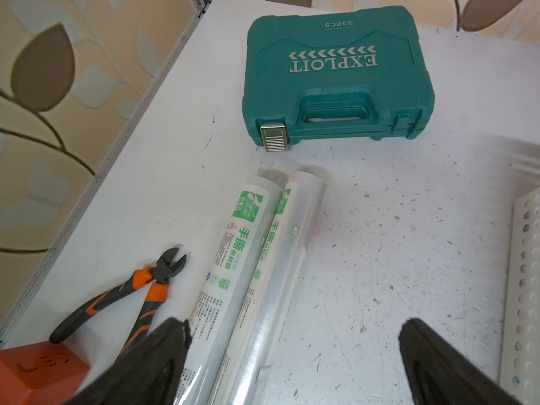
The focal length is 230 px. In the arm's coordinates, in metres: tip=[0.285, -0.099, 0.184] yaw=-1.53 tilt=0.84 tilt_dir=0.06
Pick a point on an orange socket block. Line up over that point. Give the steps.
Orange socket block: at (30, 371)
Spot straight below the gripper: (297, 308)
Gap right in the image ≈ -0.252 m
Gap up in the image ≈ -0.050 m
Image right, in the arm's axes = (cos(yaw), sin(yaw)) = (cos(-1.53), sin(-1.53)) = (0.041, -0.999)
Image up, in the arm's axes = (-sin(yaw), cos(yaw)) = (0.999, 0.041)
Move = gap right × image right + gap up × image up = -0.252 × (0.041, -0.999) + (-0.050) × (0.999, 0.041) = (-0.060, 0.250) m
New position = tip + move = (0.285, -0.099) + (-0.060, 0.250) = (0.225, 0.151) m
Length of the move = √((-0.060)² + 0.250²) = 0.257 m
Lined up already (within 0.02 m)? 0.257 ≥ 0.02, so no
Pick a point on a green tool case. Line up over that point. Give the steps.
Green tool case: at (335, 74)
Spot straight below the gripper: (297, 308)
Gap right in the image ≈ 0.053 m
Gap up in the image ≈ 0.267 m
Image right, in the arm's axes = (cos(yaw), sin(yaw)) = (cos(-1.53), sin(-1.53)) = (0.041, -0.999)
Image up, in the arm's axes = (-sin(yaw), cos(yaw)) = (0.999, 0.041)
Move = gap right × image right + gap up × image up = 0.053 × (0.041, -0.999) + 0.267 × (0.999, 0.041) = (0.269, -0.042) m
New position = tip + move = (0.285, -0.099) + (0.269, -0.042) = (0.554, -0.141) m
Length of the move = √(0.269² + (-0.042)²) = 0.272 m
Lined up already (within 0.02 m)? 0.272 ≥ 0.02, so no
